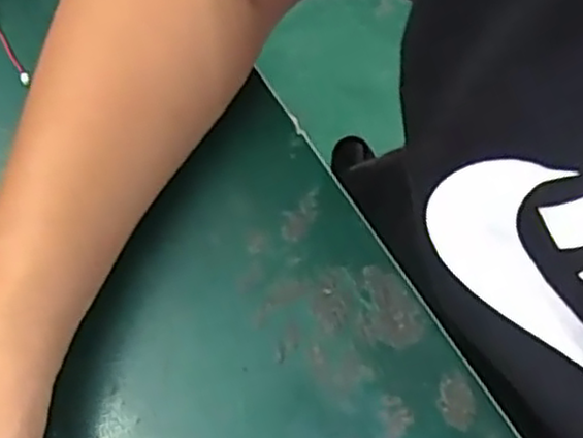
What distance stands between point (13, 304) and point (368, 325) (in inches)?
6.12

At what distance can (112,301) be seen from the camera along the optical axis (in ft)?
1.072

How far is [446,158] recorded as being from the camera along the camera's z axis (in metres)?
0.293

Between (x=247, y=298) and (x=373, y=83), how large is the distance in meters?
0.994

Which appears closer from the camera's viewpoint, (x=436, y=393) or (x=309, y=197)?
(x=436, y=393)

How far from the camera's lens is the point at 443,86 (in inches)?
10.91

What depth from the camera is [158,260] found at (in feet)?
1.110

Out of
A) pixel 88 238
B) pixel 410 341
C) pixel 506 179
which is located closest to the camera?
pixel 506 179

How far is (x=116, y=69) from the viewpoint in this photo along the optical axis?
0.999 ft

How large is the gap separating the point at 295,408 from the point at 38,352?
0.371 feet

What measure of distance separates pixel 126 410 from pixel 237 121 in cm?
15.3

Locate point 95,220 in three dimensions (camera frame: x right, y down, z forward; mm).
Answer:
(-81, 1, 298)

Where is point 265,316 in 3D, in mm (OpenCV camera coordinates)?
(-12, 45, 333)

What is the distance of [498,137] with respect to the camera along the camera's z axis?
26.1 cm

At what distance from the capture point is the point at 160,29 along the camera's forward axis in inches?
12.37

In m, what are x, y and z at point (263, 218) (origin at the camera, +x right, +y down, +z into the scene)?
(-0.014, 0.000, 0.356)

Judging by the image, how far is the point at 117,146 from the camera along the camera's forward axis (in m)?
0.303

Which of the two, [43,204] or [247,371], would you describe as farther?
[247,371]

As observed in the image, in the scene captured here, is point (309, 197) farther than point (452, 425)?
Yes

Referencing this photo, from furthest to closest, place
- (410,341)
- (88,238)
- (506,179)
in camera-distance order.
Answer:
(410,341) > (88,238) > (506,179)

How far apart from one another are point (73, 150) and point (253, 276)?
101 millimetres

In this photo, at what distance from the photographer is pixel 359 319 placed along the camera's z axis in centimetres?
33.5

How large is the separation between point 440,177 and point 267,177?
0.098 meters
